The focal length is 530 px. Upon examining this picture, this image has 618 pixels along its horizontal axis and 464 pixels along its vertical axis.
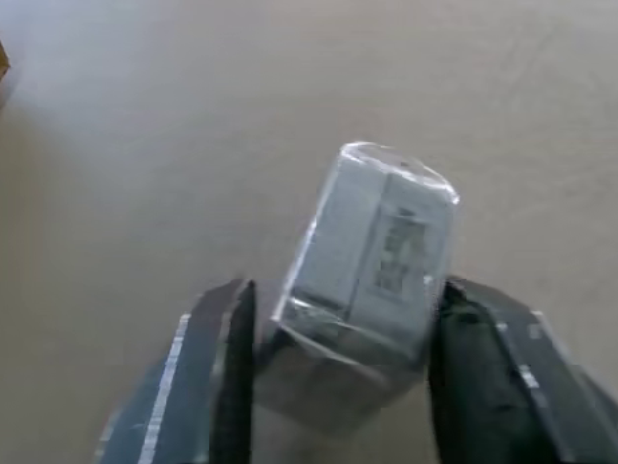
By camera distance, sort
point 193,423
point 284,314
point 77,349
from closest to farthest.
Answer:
1. point 193,423
2. point 284,314
3. point 77,349

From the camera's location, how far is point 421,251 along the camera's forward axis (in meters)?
0.089

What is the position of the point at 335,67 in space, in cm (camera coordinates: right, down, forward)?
(0.9, -5.7, 18.6)

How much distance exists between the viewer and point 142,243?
138 mm

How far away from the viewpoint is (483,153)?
0.157 m

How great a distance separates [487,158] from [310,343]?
98 mm

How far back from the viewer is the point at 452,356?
8.0 cm

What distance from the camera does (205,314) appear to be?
79 millimetres

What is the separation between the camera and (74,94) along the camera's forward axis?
0.183m

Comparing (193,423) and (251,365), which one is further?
(251,365)

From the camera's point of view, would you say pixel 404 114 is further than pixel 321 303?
Yes

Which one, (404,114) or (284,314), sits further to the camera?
(404,114)

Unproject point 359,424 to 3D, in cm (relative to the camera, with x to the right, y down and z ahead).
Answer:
(0.9, 3.3, 9.1)

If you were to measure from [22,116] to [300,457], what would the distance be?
149 mm

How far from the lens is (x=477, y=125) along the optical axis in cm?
16.5

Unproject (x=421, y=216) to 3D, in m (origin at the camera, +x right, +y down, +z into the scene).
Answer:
(0.019, -0.003, 0.093)

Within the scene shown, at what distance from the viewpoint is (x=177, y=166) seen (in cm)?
15.7

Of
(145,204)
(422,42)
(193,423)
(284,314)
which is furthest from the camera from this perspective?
(422,42)

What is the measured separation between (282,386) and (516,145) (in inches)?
4.26

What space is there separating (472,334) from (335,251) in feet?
0.081

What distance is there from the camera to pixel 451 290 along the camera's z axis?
0.090m

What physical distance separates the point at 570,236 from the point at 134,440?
117 mm

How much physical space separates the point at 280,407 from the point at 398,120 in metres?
0.105
